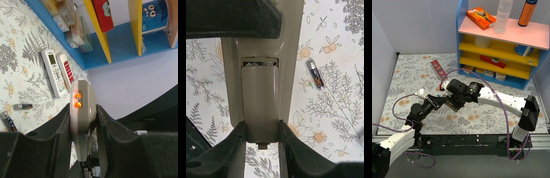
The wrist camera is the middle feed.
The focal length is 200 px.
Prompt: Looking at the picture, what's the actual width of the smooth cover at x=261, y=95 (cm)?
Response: 2.3 centimetres

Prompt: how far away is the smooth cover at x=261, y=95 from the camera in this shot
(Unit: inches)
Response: 5.4 inches

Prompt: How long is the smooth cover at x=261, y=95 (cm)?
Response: 5.3 centimetres

